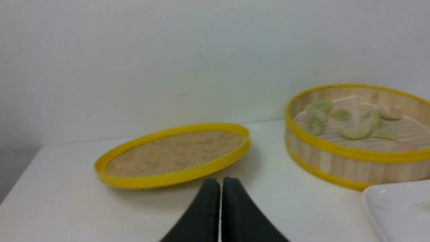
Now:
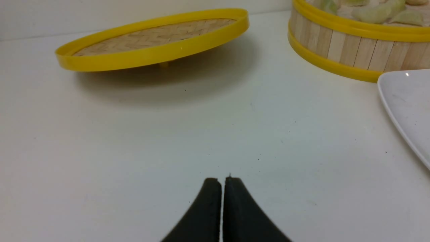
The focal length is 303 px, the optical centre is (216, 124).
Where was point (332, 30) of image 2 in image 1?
[320, 150]
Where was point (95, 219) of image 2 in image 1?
out of view
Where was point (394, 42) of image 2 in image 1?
[372, 163]
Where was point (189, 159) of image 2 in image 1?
out of view
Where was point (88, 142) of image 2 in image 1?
out of view
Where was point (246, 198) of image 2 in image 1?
on the gripper
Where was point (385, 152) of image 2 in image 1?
out of view
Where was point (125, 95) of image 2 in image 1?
[148, 202]
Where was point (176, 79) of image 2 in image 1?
[191, 187]
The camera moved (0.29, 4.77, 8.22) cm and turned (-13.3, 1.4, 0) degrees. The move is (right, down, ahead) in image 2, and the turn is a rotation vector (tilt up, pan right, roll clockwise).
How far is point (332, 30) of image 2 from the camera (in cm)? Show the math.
Same point in image 1: (320, 150)
Lens distortion: small
With the camera's turn undone = (320, 150) rotated by (13.3, -1.4, 0) degrees = (312, 79)
Shift in y = 79 - 30 = 49 px
Pixels from centre = 79 - 124 = -45 px
Depth = (focal length * move down - pixels from centre * move ahead) / shift = (303 * 4.77 - (-45) * 8.22) / 49 = (1445.31 - (-369.9)) / 49 = 1815.21 / 49 = 37.0 cm
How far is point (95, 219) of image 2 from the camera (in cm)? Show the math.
Same point in image 1: out of view, so can't triangulate
Depth by eye: about 25.6 cm
